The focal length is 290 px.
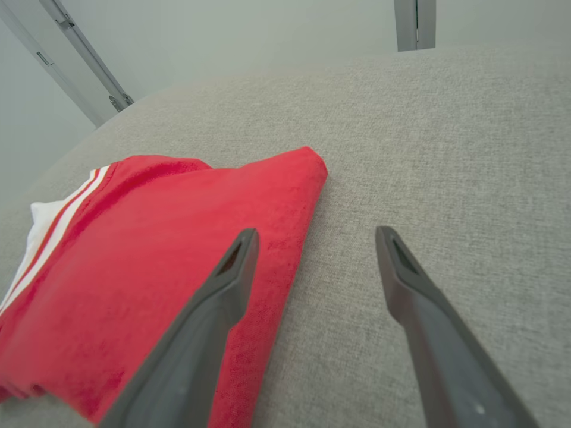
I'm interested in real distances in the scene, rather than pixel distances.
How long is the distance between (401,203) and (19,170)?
2.977ft

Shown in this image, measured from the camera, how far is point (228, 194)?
0.170 metres

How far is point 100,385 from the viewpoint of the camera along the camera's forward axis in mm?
129

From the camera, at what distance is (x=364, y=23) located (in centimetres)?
57.0

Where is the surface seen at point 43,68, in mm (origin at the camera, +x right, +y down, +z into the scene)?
(-598, -362, 731)

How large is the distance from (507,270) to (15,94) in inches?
38.23

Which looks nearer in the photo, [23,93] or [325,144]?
[325,144]

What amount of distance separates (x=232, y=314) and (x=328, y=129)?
0.175 meters

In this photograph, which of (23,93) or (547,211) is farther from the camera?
(23,93)

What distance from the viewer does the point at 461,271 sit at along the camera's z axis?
12.0 cm

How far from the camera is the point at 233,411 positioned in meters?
0.109

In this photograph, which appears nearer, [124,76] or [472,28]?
[472,28]

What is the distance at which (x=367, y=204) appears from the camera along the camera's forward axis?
16.1 cm

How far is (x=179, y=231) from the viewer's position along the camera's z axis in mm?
161

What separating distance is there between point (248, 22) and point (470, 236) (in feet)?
2.407

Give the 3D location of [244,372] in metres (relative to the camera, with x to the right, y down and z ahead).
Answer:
(-0.016, 0.061, 0.114)

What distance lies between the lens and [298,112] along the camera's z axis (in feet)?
0.850
